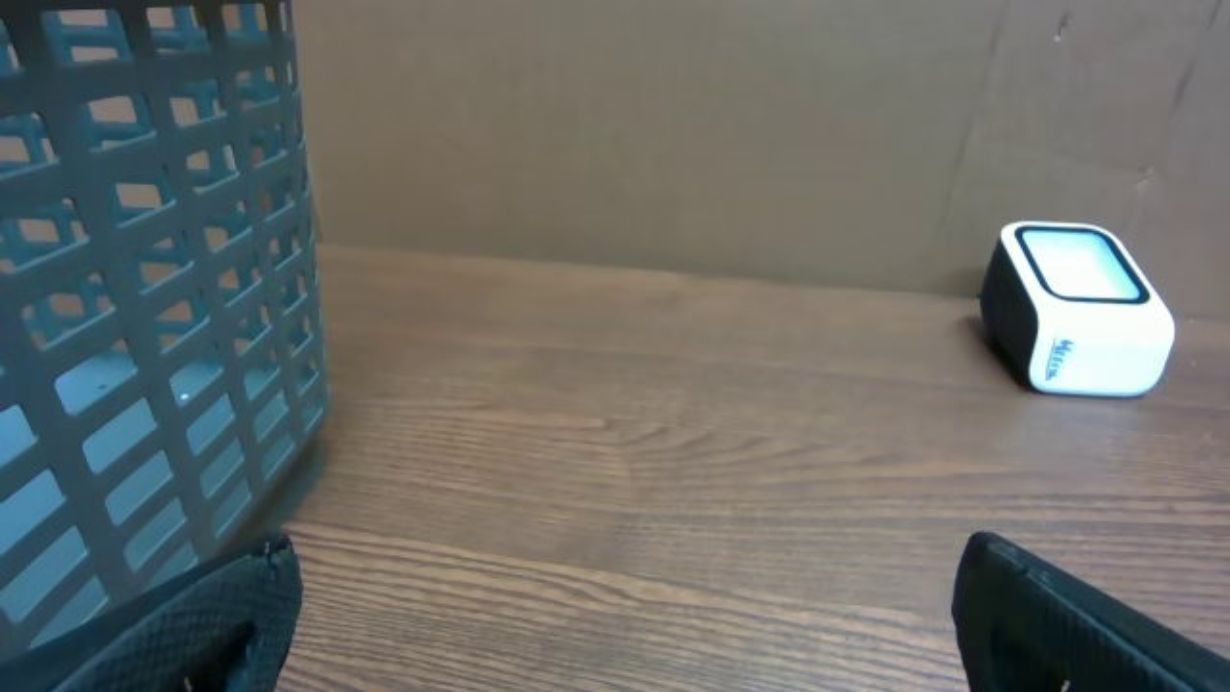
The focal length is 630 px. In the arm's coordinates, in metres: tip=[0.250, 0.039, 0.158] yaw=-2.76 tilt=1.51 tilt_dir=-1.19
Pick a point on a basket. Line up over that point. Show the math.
Basket: at (164, 396)
Where the gripper would land: below the image
Gap right in the image ~ -0.155 m
Gap up in the image ~ 0.111 m
Image right, in the arm's axes = (cos(yaw), sin(yaw)) = (cos(-2.76), sin(-2.76)) = (-0.928, -0.372)
Image up, in the arm's axes = (-sin(yaw), cos(yaw)) = (0.372, -0.928)
Move = gap right * image right + gap up * image up = -0.155 * (-0.928, -0.372) + 0.111 * (0.372, -0.928) = (0.185, -0.045) m
Target = tip + move = (0.250, 0.039) + (0.185, -0.045) = (0.435, -0.006) m
Length of the move = sqrt(0.185**2 + (-0.045)**2) = 0.190 m
Lined up before moving (within 0.02 m)? 0.190 >= 0.02, so no
